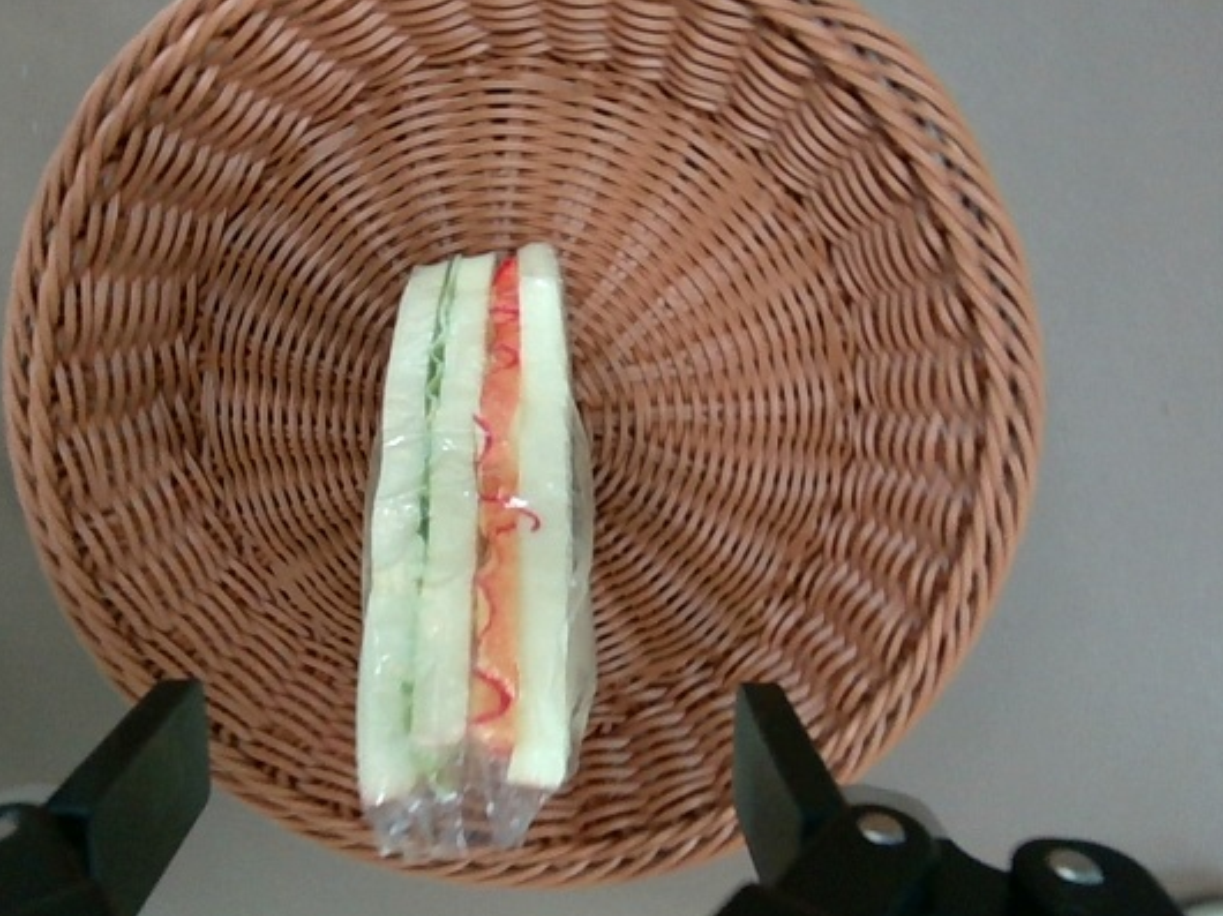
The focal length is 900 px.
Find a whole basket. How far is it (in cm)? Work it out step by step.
Position in the image: (448, 68)
Opposite edges: (5, 381), (1039, 381)
Size in the image = 1039 - 5 = 1034 px
Real size: about 29.0 cm
Depth = focal length * real size / size in the image = 900 * 29.0 / 1034 = 25.2 cm
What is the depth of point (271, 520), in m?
0.308
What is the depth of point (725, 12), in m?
0.231
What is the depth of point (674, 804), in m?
0.285
